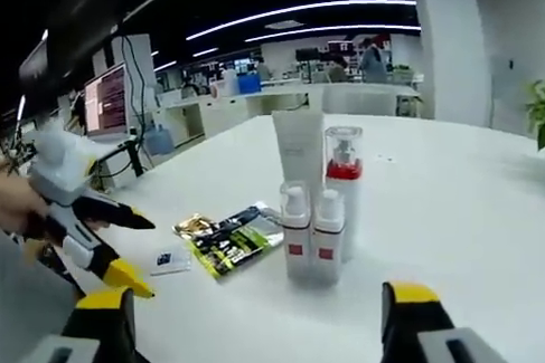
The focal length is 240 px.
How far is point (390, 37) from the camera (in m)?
3.929
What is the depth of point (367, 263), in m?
0.270
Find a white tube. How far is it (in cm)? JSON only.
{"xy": [300, 127], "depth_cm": 24.8}
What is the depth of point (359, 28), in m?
4.111
